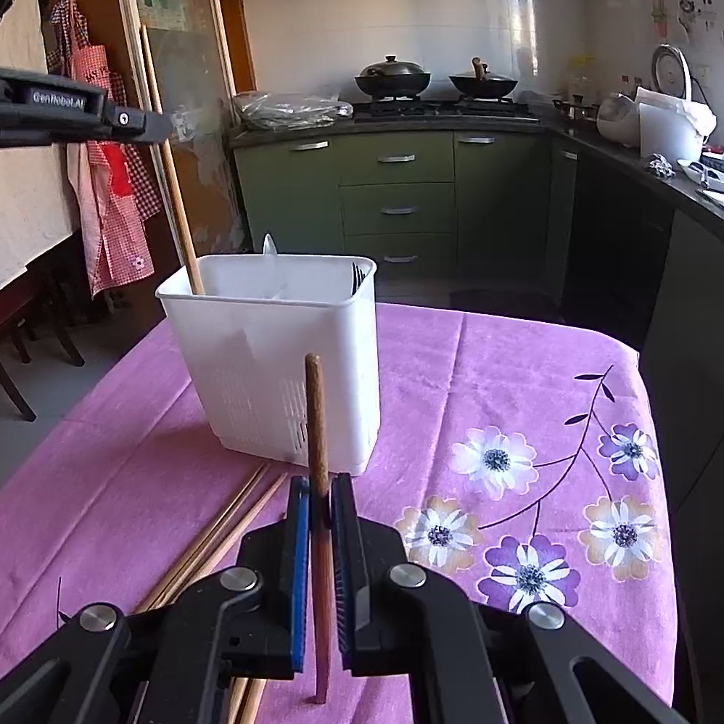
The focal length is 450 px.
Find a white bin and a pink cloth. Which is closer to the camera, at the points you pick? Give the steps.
White bin: at (245, 336), depth ≈ 28.4 cm
Pink cloth: at (96, 513), depth ≈ 34.7 cm
Depths: 28.4 < 34.7
Answer: white bin
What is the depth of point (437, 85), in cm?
174.4
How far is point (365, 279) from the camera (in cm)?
25.8
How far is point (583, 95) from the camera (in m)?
1.496
